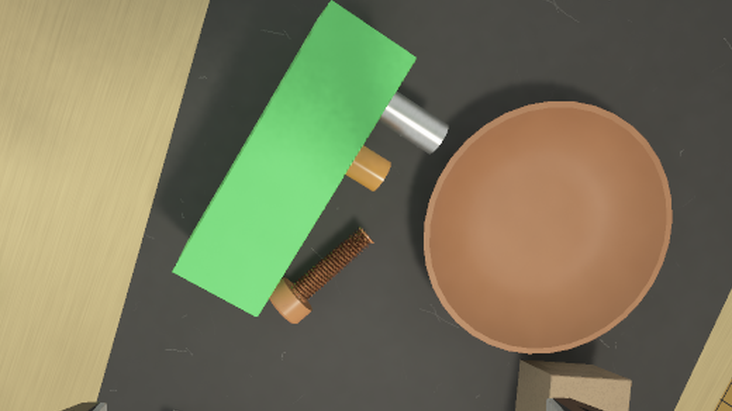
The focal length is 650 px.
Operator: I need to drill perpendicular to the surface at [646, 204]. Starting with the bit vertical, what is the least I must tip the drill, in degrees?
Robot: 48
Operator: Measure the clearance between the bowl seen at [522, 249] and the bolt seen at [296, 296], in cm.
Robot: 2.6
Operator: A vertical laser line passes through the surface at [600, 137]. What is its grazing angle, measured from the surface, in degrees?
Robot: 46
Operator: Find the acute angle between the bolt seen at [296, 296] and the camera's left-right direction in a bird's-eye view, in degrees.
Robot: 40
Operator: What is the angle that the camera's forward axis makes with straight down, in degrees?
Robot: 13
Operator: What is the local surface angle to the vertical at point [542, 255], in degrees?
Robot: 90
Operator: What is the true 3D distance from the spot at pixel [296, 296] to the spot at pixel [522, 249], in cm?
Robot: 12.6
